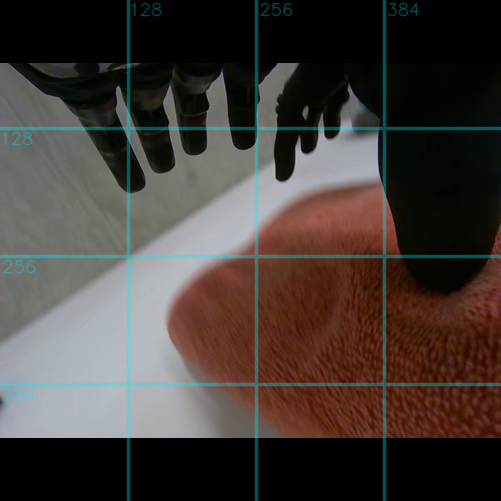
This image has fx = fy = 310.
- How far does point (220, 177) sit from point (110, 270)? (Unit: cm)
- 31.9cm.
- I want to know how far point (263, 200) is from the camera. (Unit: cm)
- 54.6cm.
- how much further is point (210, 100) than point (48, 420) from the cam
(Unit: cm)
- 42.7cm.
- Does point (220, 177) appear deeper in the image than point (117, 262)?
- Yes.
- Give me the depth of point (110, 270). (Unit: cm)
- 61.9cm.
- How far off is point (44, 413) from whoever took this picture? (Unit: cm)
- 27.7cm.
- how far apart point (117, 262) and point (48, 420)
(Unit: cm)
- 39.3cm.
